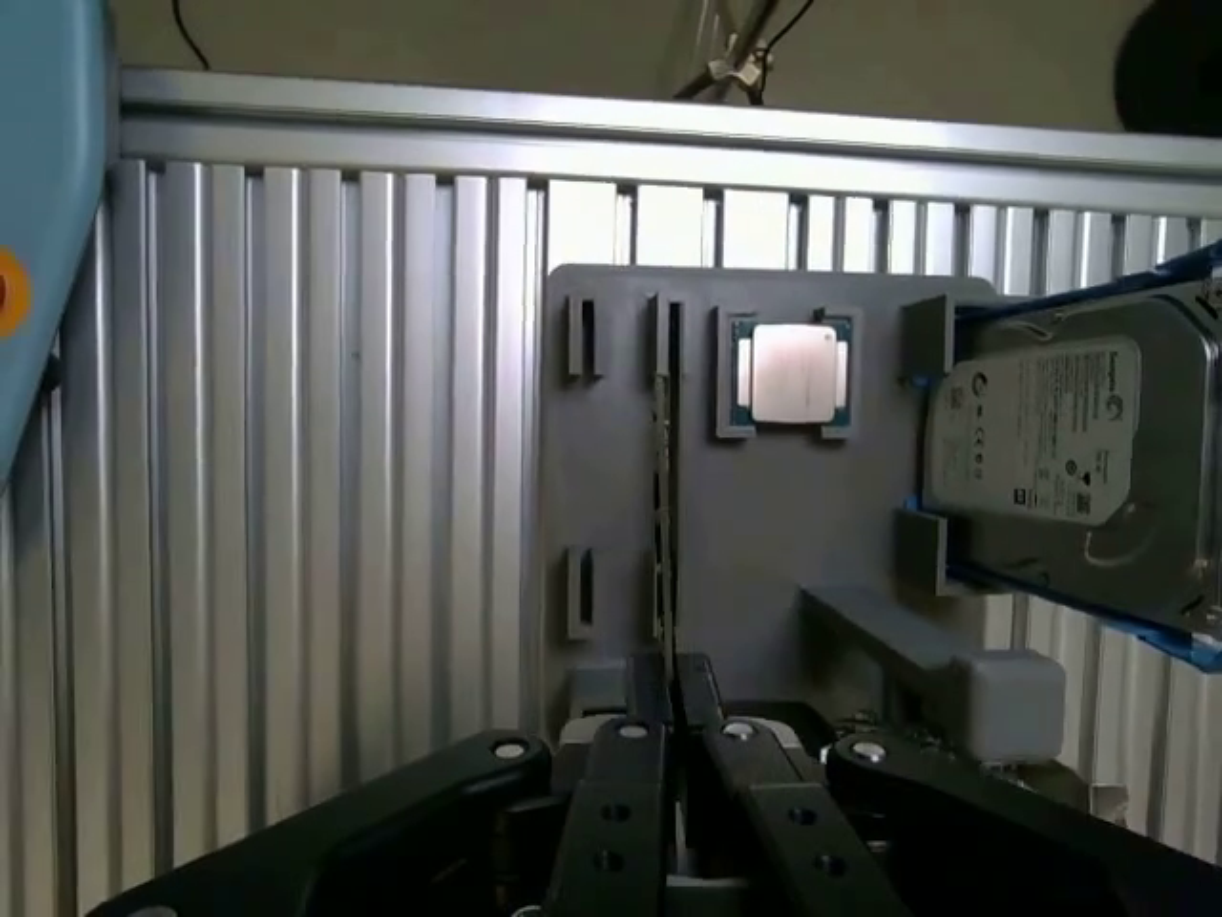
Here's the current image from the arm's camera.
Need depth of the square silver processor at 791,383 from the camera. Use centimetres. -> 32.1
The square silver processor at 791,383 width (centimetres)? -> 4.4
